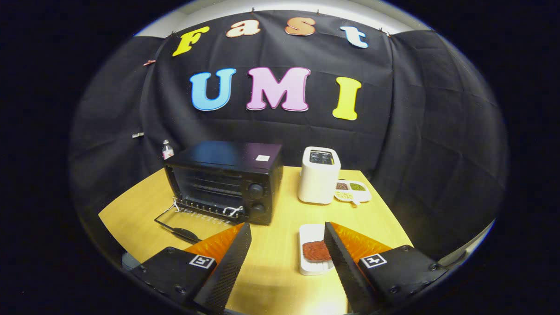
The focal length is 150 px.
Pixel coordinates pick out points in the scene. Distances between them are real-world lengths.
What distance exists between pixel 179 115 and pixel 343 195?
1082 mm

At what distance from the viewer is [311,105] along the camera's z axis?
2.644 ft

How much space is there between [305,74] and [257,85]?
11.30 inches

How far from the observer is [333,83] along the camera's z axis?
751mm

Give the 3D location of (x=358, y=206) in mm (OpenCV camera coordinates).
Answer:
(263, 186, 435)

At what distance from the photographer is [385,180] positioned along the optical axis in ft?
2.884

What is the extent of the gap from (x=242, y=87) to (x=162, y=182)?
0.726 m

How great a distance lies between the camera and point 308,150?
56.6cm

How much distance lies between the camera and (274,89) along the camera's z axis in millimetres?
785

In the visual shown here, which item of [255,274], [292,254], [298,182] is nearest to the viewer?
[255,274]

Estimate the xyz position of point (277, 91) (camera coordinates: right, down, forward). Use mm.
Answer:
(-20, -428, 790)

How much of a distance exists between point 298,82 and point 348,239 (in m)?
0.876

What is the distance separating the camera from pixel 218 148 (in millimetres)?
467

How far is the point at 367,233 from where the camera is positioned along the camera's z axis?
313mm

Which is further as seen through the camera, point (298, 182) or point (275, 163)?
point (298, 182)

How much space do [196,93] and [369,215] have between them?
114.1 centimetres

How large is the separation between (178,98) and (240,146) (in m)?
0.769

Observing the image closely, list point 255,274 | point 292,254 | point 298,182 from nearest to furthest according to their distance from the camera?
point 255,274
point 292,254
point 298,182

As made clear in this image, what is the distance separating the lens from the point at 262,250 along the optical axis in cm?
28.7

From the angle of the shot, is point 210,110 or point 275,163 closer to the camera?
point 275,163

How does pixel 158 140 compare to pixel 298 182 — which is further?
pixel 158 140

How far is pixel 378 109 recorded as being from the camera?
783mm

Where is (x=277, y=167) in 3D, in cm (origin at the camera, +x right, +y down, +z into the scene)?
(-0.7, 3.5, 44.0)
